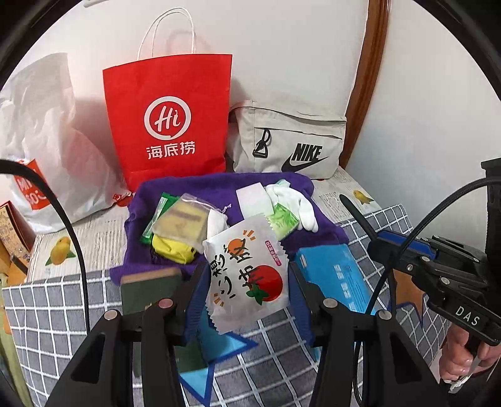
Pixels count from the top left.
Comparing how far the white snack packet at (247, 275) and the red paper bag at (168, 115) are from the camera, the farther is the red paper bag.
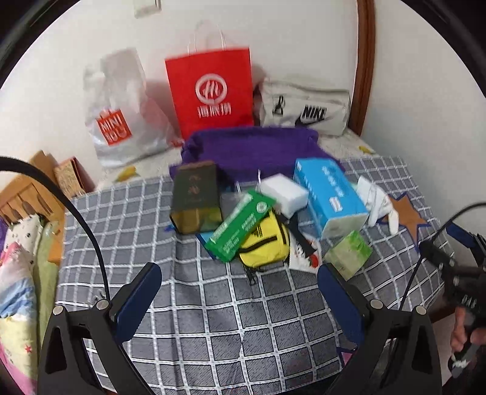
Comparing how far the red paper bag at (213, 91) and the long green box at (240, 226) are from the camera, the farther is the red paper bag.
